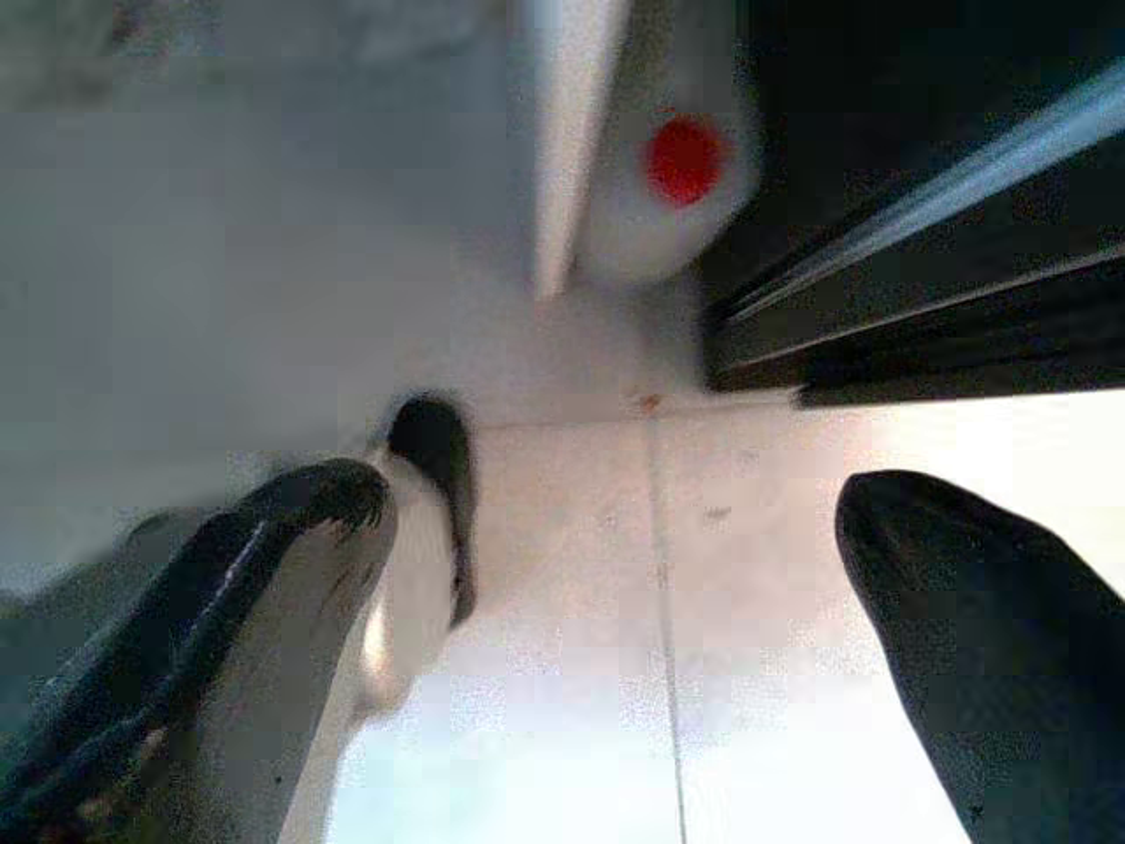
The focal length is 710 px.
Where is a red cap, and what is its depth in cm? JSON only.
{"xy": [677, 166], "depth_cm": 38.0}
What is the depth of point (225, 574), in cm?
6.7
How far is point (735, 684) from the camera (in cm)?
61.5
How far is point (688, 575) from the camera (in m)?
0.61
